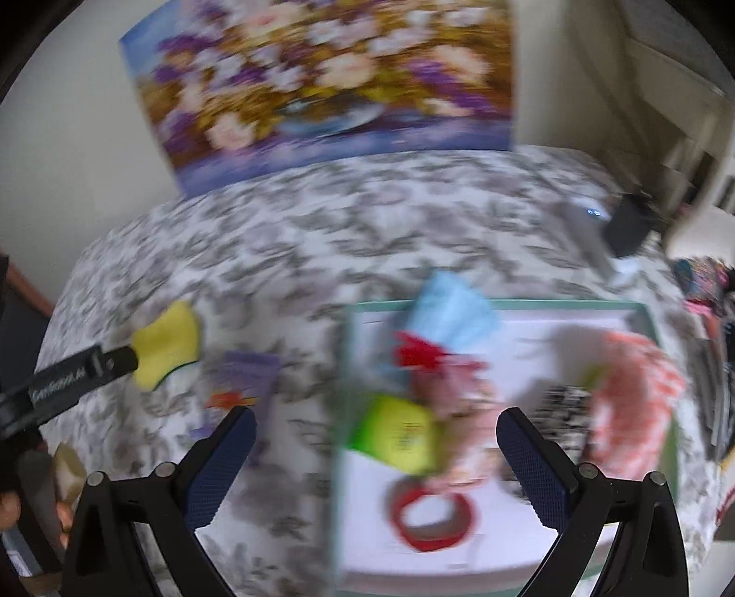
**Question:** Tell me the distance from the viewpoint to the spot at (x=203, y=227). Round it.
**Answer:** The camera is 39 cm from the spot at (x=203, y=227).

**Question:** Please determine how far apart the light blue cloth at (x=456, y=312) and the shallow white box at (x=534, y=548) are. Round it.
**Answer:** roughly 20 cm

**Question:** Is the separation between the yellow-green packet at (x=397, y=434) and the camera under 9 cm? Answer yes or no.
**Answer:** No

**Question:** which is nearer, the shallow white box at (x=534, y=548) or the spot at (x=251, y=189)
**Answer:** Looks like the shallow white box at (x=534, y=548).

